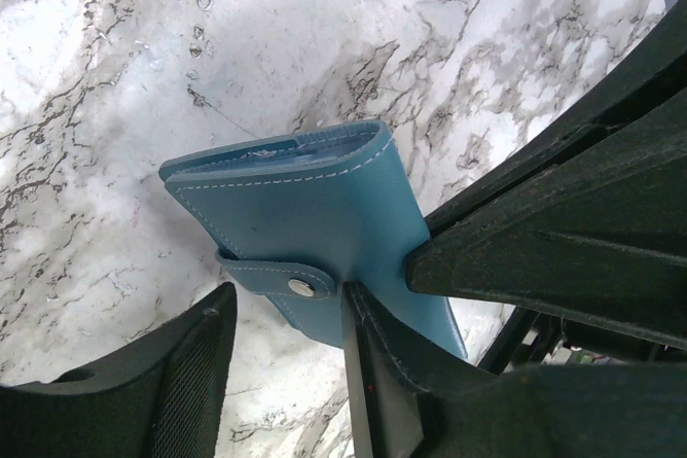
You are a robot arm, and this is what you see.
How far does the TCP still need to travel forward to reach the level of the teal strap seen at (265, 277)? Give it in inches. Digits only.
0.2

